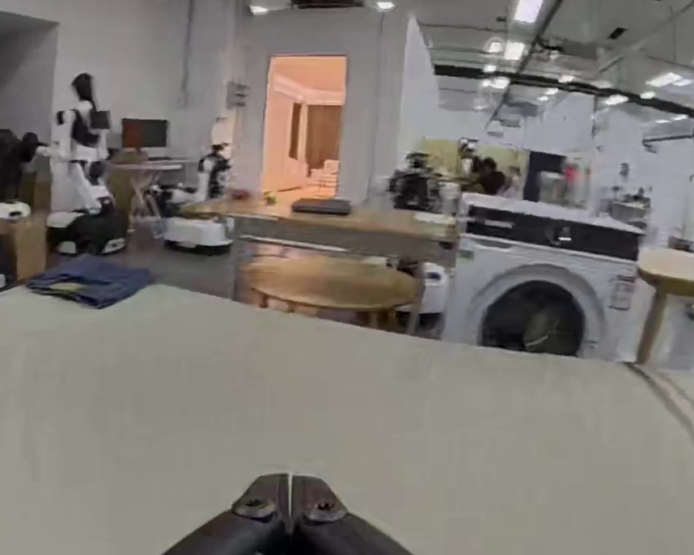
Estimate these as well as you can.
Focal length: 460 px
Of the point at (378, 396) and the point at (442, 209), the camera is farther from the point at (442, 209).
Along the camera's viewing axis, the point at (69, 470) is 0.44 meters out.
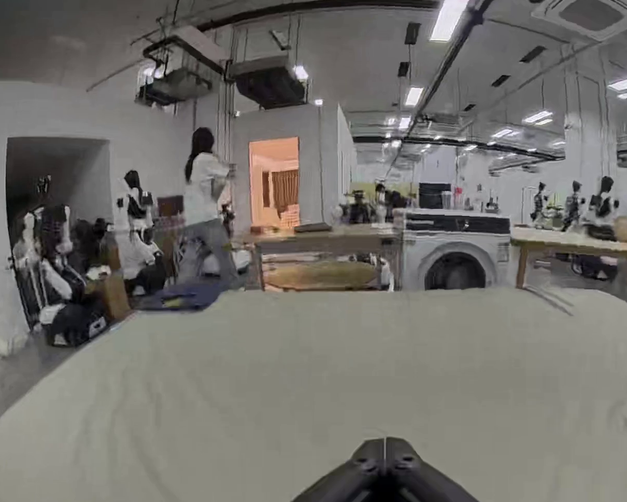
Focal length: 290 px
Of the point at (525, 72) and the point at (275, 69), the camera is farther from the point at (525, 72).
Along the camera's viewing axis, the point at (187, 446) is 0.36 meters out.
